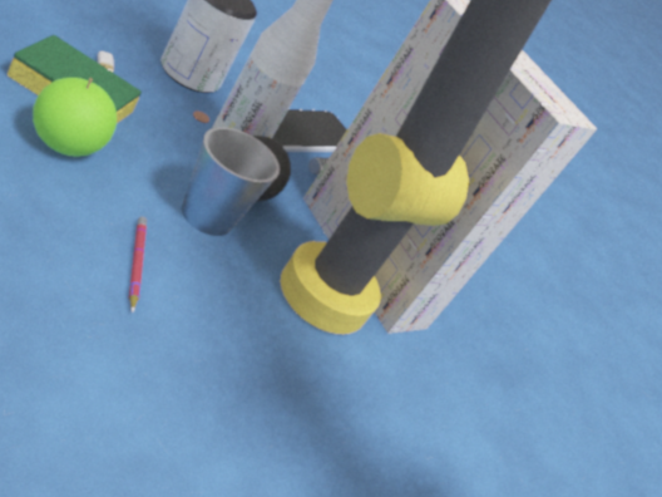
**If you measured straight from the cup at (222, 187) to the spot at (203, 8) with a ruler, what would you get, in centimeters? No need to be exact.**
Around 26 centimetres

**What is the direct line distance between the bottle at (282, 58) and the pen at (137, 262), in centimeters? No need to be exact.**
Around 25 centimetres

**The bottle at (282, 58) or the pen at (137, 262): which one is nearer the camera?**
The pen

**Distance of the spot at (187, 47) from the lens, in centimeters? No need to be exact.**
Around 89 centimetres

**Please report the distance between the lens and the spot at (340, 288). I need it in centimeters. No need to be exact.**
Around 73 centimetres

**depth of the cup at (222, 187)
I need it in centimeters. No need to be exact.**
Around 71 centimetres

**Give me the depth of the spot at (273, 82). I need it in centimeters. No need to be exact.**
Around 79 centimetres

**Is the spot at (228, 20) nearer the camera than the spot at (331, 254), or is it the reverse?**
The spot at (331, 254)

